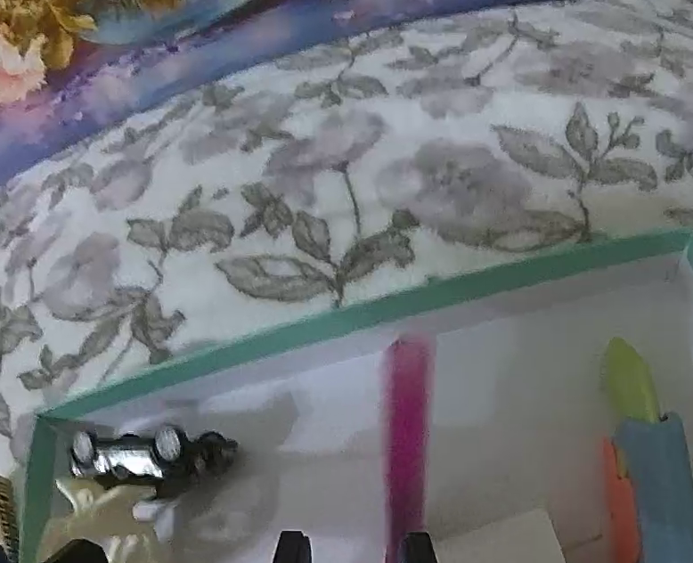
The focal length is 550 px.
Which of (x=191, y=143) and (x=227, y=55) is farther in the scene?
(x=227, y=55)

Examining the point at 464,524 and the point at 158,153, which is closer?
the point at 464,524

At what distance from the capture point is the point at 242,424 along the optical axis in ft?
0.71

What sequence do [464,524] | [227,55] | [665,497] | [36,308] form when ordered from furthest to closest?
1. [227,55]
2. [36,308]
3. [464,524]
4. [665,497]

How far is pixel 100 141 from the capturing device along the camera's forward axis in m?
0.40

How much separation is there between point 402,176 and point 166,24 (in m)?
0.23

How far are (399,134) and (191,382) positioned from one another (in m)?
0.17

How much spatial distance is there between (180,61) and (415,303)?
29.1 cm

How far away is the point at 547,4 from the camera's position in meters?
0.35

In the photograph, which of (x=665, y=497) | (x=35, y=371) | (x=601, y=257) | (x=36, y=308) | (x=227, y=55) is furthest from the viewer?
(x=227, y=55)

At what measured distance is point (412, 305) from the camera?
204 mm

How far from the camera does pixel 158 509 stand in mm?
205

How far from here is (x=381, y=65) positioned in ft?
1.12

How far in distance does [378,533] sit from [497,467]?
0.160 ft

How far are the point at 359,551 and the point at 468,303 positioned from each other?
0.10 metres

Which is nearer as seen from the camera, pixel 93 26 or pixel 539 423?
pixel 539 423

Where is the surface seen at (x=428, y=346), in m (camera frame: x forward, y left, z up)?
(0.214, -0.032, -0.025)

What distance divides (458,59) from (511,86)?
4.7 centimetres

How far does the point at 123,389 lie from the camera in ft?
0.71

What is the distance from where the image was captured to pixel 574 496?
167mm

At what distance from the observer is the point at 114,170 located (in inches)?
14.36

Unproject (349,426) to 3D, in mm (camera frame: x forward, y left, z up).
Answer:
(204, -1, -55)

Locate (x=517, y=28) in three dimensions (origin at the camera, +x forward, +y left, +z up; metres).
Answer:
(0.336, -0.113, 0.178)
